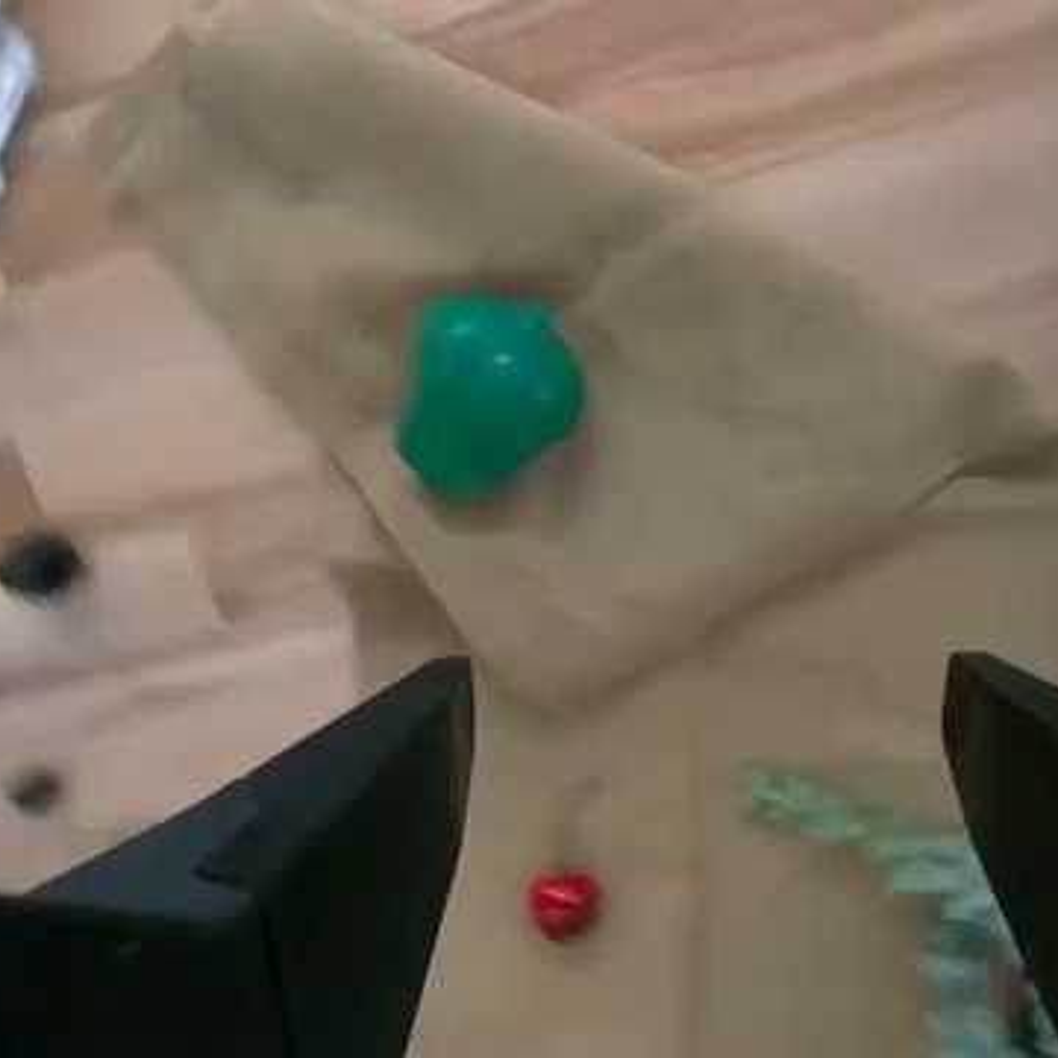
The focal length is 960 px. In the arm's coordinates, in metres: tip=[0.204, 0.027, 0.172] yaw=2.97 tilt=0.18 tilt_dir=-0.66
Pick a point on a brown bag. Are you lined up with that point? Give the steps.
Brown bag: pixel (797, 527)
Going straight down, the gripper lands at: (764, 434)
Error right in the picture: about 0.011 m
Error up in the picture: about -0.026 m
Picture right, in the arm's axes = (cos(yaw), sin(yaw)) = (cos(2.97), sin(2.97)) = (-0.985, 0.171)
Picture up, in the arm's axes = (-sin(yaw), cos(yaw)) = (-0.171, -0.985)
Move = error right * picture right + error up * picture up = 0.011 * (-0.985, 0.171) + (-0.026) * (-0.171, -0.985) = (-0.006, 0.027) m
Goal = tip + move = (0.204, 0.027) + (-0.006, 0.027) = (0.198, 0.054) m
Length of the move = sqrt((-0.006)^2 + 0.027^2) = 0.028 m
Lined up (within 0.02 m)? 0.028 >= 0.02, so no
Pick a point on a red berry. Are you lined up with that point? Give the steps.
Red berry: pixel (562, 900)
Going straight down, the gripper lands at: (764, 434)
Error right in the picture: about -0.059 m
Error up in the picture: about -0.155 m
Picture right, in the arm's axes = (cos(yaw), sin(yaw)) = (cos(2.97), sin(2.97)) = (-0.985, 0.171)
Picture up, in the arm's axes = (-sin(yaw), cos(yaw)) = (-0.171, -0.985)
Move = error right * picture right + error up * picture up = -0.059 * (-0.985, 0.171) + (-0.155) * (-0.171, -0.985) = (0.085, 0.143) m
Goal = tip + move = (0.204, 0.027) + (0.085, 0.143) = (0.289, 0.170) m
Length of the move = sqrt(0.085^2 + 0.143^2) = 0.166 m
Lined up (within 0.02 m)? 0.166 >= 0.02, so no
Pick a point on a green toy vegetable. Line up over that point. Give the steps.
Green toy vegetable: pixel (498, 401)
Going straight down, the gripper lands at: (764, 434)
Error right in the picture: about -0.068 m
Error up in the picture: about 0.013 m
Picture right, in the arm's axes = (cos(yaw), sin(yaw)) = (cos(2.97), sin(2.97)) = (-0.985, 0.171)
Picture up, in the arm's axes = (-sin(yaw), cos(yaw)) = (-0.171, -0.985)
Move = error right * picture right + error up * picture up = -0.068 * (-0.985, 0.171) + 0.013 * (-0.171, -0.985) = (0.065, -0.024) m
Goal = tip + move = (0.204, 0.027) + (0.065, -0.024) = (0.269, 0.003) m
Length of the move = sqrt(0.065^2 + (-0.024)^2) = 0.069 m
Lined up before the move (within 0.02 m)? 0.069 >= 0.02, so no
